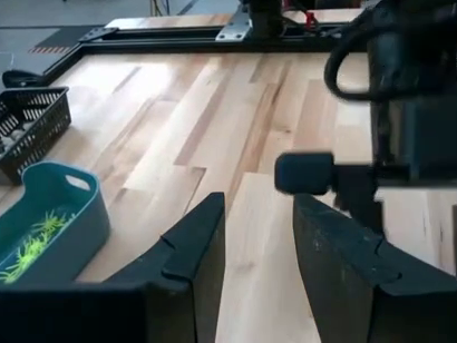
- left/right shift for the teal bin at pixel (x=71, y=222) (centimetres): left 13.6
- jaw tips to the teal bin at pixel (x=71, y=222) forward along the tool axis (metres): 0.155
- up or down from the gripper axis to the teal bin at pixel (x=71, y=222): down
